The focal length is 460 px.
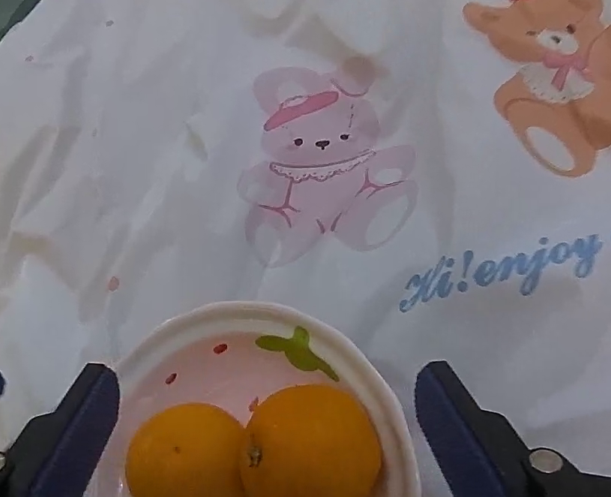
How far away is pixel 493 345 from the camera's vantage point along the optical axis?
0.585 ft

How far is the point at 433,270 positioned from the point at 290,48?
0.693 ft

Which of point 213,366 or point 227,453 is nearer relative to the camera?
point 227,453

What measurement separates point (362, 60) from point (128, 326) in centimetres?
23.1

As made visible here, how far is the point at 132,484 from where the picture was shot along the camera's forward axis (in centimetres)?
18.9

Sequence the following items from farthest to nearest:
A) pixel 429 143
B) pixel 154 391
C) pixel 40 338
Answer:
pixel 40 338 > pixel 154 391 > pixel 429 143

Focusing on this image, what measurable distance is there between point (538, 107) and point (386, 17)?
12.9cm

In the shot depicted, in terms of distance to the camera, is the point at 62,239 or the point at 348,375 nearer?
the point at 348,375

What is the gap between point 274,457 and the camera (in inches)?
6.51

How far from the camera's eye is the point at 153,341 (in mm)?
253

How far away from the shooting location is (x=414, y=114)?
0.810ft

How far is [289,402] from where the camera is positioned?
0.590ft

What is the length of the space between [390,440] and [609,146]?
17.0 cm

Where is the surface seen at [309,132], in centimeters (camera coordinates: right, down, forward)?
(0.3, -7.3, 28.8)

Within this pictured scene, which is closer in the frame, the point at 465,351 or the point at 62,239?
the point at 465,351

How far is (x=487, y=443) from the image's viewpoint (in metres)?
0.082

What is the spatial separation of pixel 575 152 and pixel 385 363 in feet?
0.449

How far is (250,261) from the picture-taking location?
0.268 meters

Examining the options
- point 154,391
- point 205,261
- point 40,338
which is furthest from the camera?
point 40,338

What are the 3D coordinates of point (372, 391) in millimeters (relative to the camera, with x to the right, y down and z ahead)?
(29, 61, 190)

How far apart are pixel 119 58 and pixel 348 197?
326 mm

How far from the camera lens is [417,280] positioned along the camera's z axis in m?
0.209

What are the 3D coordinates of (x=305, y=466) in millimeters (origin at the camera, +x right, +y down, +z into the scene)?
(1, 82, 161)
